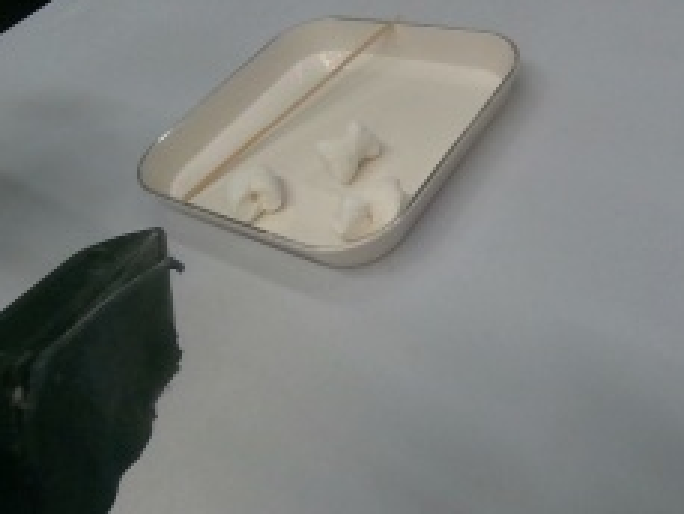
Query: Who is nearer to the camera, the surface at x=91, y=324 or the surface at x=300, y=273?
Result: surface at x=91, y=324
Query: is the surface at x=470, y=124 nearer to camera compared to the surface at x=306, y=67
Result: yes
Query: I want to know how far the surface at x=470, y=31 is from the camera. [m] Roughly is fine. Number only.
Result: 0.31
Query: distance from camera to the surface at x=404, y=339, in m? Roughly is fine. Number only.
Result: 0.23
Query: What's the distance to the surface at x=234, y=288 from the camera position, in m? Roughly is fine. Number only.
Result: 0.27
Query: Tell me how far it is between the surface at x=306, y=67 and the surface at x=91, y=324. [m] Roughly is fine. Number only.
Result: 0.32
